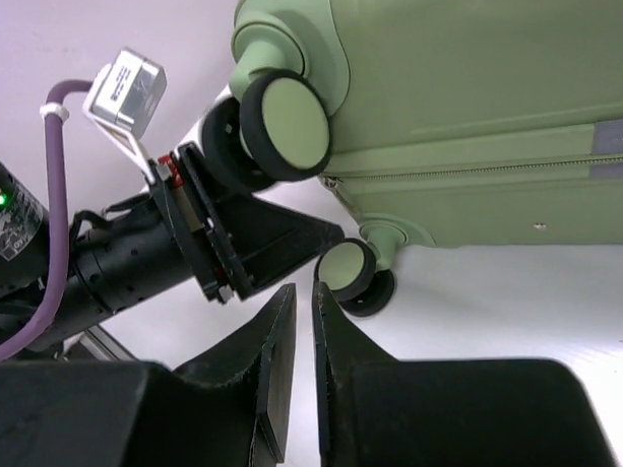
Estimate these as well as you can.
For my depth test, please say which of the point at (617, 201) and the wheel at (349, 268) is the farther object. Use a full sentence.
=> Given the point at (617, 201) and the wheel at (349, 268), the farther one from the lens is the wheel at (349, 268).
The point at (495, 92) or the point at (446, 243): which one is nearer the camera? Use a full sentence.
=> In the comparison between the point at (495, 92) and the point at (446, 243), the closer to the camera is the point at (495, 92).
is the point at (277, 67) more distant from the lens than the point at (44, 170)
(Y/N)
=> N
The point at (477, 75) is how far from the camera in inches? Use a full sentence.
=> The point at (477, 75) is at a depth of 7.9in.
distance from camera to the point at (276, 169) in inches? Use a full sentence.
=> The camera sees the point at (276, 169) at a depth of 8.3in.
